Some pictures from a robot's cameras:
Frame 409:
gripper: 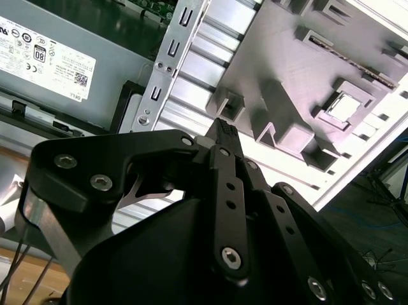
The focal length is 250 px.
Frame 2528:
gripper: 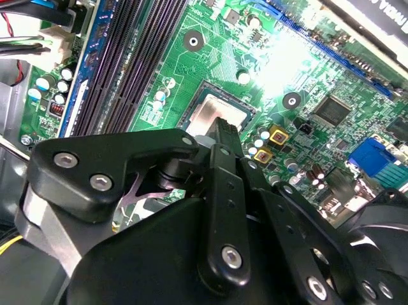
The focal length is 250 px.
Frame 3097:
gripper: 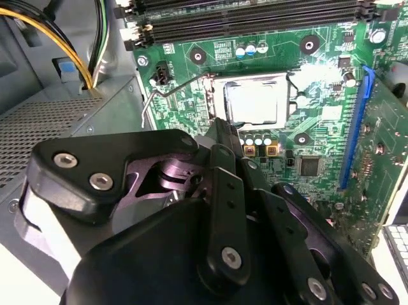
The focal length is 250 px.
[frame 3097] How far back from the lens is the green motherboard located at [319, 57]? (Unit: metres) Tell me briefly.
The camera is 0.166 metres from the green motherboard located at [319, 57].
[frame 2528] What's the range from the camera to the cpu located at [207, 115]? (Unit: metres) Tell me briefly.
About 0.169 metres from the camera.
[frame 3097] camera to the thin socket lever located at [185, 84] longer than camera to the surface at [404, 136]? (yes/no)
Yes.
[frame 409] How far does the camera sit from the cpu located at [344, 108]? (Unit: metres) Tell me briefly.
Somewhere near 0.355 metres.
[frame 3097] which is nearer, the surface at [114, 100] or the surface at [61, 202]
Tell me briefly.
The surface at [61, 202] is the nearer one.
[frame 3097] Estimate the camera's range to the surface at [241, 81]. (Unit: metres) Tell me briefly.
The surface at [241, 81] sits about 0.181 metres away.
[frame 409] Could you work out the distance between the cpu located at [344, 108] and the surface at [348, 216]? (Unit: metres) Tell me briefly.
approx 1.568 metres
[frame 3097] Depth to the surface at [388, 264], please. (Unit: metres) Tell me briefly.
Somewhere near 0.204 metres.
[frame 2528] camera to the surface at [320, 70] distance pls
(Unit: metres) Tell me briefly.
Around 0.158 metres.
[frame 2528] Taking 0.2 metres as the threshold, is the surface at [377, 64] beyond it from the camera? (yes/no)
No.
